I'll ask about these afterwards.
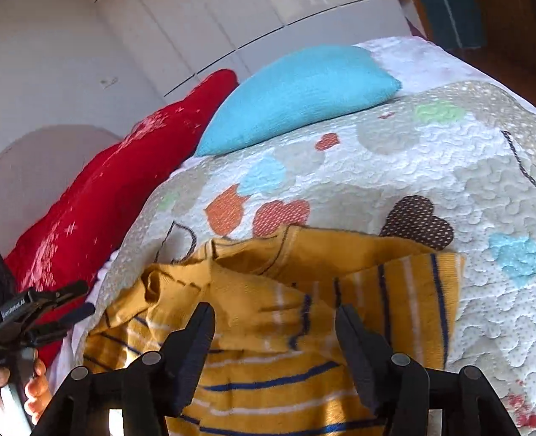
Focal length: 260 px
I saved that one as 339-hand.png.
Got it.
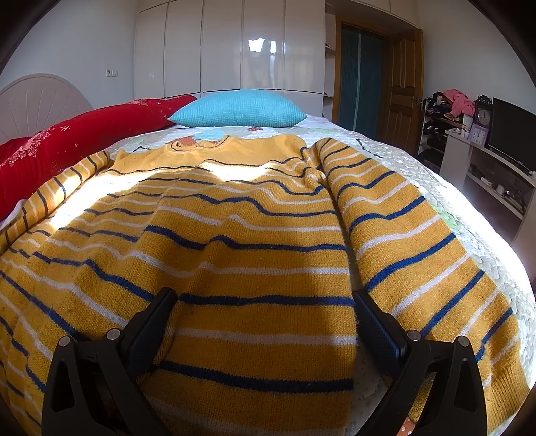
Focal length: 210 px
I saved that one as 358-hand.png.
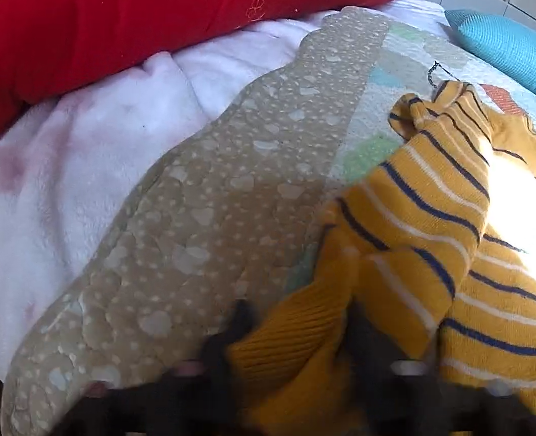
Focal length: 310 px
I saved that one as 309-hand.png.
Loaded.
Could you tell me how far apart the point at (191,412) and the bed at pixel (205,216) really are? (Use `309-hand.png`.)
Somewhere around 10.8 cm.
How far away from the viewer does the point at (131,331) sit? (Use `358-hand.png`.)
Approximately 6.3 cm.
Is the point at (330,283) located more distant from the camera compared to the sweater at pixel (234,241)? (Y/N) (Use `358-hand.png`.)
N
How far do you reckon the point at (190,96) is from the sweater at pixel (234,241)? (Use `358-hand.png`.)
approx 138.1 cm
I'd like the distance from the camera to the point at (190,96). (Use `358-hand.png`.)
I'd estimate 107.7 cm.
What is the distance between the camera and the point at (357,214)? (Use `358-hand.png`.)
Roughly 13.6 cm.
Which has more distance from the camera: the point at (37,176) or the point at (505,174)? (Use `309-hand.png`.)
The point at (505,174) is the more distant one.
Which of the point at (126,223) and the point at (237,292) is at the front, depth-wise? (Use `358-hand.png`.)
It looks like the point at (237,292) is nearer.
